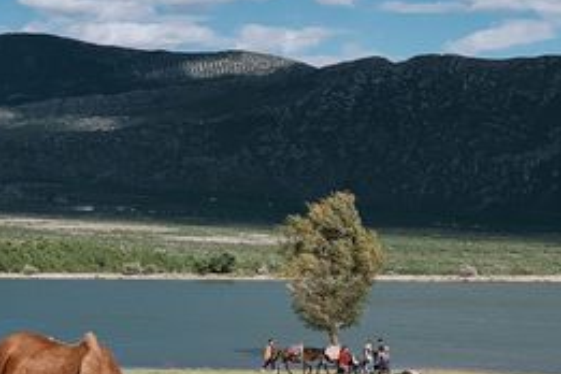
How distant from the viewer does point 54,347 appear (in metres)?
19.7

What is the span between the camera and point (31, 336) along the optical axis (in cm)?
2017

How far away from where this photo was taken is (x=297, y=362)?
72789 millimetres

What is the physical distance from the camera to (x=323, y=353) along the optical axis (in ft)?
228
